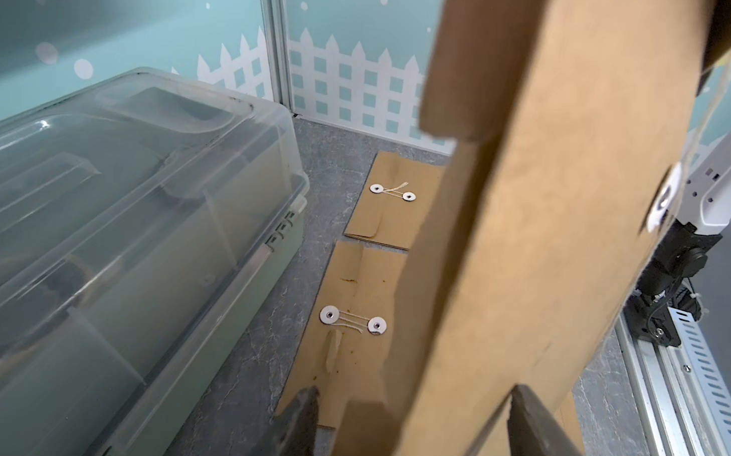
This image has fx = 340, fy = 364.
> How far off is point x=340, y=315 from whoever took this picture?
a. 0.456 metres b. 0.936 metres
a. 0.456 metres
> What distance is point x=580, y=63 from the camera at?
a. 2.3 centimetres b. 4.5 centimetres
b. 4.5 centimetres
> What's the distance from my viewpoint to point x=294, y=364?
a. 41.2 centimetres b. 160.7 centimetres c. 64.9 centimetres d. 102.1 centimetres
a. 41.2 centimetres
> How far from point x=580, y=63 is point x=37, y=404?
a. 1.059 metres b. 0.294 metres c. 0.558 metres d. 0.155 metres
b. 0.294 metres
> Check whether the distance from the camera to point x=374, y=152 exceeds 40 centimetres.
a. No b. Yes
b. Yes
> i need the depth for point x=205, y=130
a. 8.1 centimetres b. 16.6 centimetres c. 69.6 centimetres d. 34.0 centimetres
d. 34.0 centimetres
